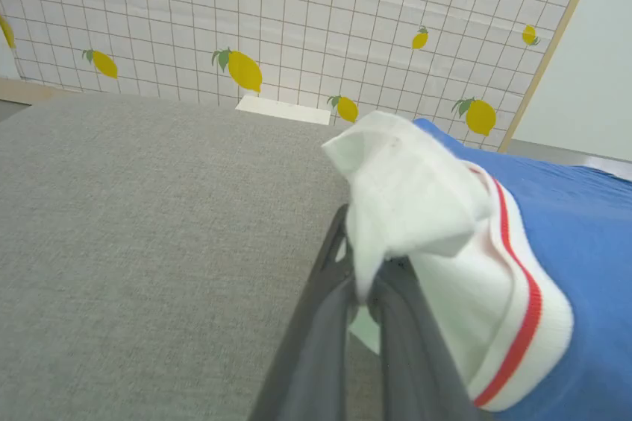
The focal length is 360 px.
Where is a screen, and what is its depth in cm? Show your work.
Position in the image: (289, 8)
Opposite edges: (16, 42), (557, 42)
Span in pixels = 557 - 16 = 541 px
True span ≈ 126.2 cm
Distance from the camera = focal length · true span / span in pixels = 360 · 126.2 / 541 = 84.0 cm
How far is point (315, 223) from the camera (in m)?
0.27
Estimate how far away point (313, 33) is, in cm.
81.4
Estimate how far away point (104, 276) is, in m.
0.20
